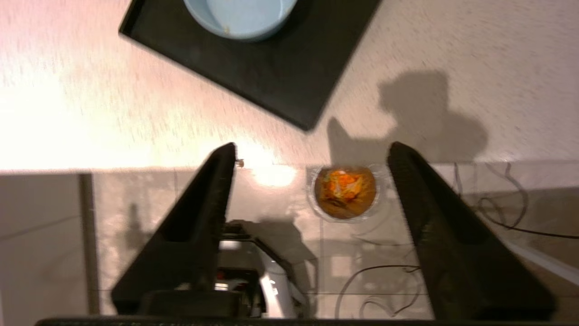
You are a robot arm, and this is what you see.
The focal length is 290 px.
estimated depth of the spot at pixel [44, 224]: 39 in
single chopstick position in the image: can't see any single chopstick
